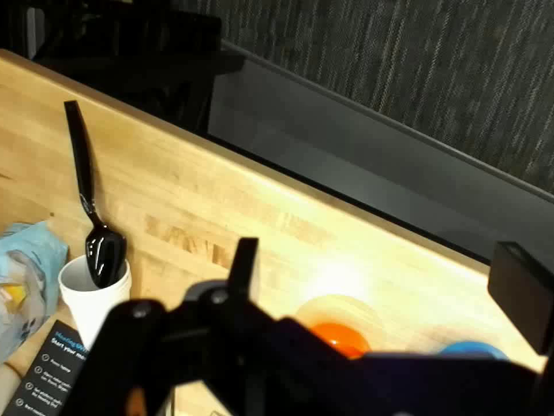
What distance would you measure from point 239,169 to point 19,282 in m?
0.29

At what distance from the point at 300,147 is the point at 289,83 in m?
0.22

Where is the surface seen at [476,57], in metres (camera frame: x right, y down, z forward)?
(0.659, -0.496, 1.362)

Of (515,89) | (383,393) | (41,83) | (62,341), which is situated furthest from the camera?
(515,89)

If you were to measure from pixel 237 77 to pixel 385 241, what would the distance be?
1153mm

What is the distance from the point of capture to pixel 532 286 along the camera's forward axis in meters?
0.13

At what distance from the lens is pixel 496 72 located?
1366 mm

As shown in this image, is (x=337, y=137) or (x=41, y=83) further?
(x=337, y=137)

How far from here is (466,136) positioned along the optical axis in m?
1.46

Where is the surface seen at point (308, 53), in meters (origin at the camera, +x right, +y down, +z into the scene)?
(0.110, -0.535, 1.461)

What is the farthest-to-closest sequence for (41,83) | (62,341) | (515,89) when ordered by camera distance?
(515,89) > (62,341) > (41,83)

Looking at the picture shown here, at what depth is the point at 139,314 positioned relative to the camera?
0.340 feet

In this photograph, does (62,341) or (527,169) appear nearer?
(62,341)

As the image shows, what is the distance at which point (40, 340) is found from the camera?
0.64 metres

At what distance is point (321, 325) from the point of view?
535 millimetres

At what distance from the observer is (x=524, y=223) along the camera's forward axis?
1421 millimetres

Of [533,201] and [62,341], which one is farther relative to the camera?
[533,201]

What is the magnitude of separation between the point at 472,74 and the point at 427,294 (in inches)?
45.37

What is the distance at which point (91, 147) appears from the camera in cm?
51.9

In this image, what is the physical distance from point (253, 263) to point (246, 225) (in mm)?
375

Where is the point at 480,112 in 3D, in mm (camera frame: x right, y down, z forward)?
(701, -328, 1424)

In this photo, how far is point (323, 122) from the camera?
1.46m

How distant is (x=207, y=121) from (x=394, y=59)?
69.0cm
